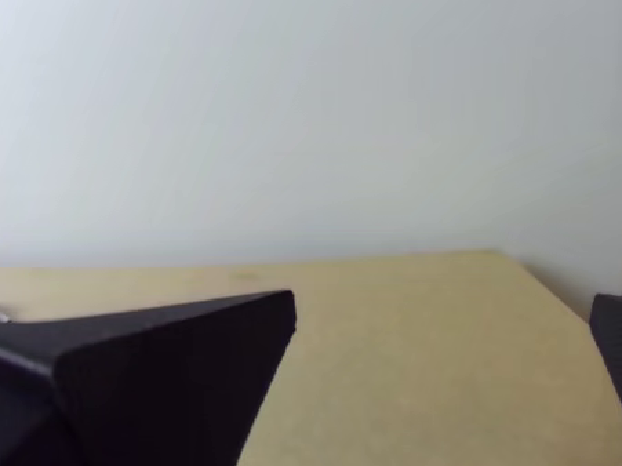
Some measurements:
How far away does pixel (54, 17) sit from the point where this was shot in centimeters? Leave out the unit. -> 51.6
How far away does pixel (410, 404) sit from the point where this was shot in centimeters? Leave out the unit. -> 30.5
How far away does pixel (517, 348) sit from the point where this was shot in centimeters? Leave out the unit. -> 35.0
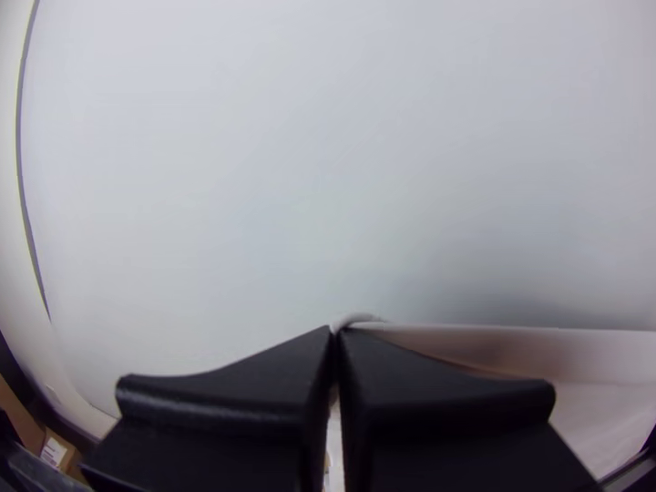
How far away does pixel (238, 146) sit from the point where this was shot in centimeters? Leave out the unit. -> 27.5
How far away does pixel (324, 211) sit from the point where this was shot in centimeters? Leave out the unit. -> 28.8
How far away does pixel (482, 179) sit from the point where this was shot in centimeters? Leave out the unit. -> 24.2
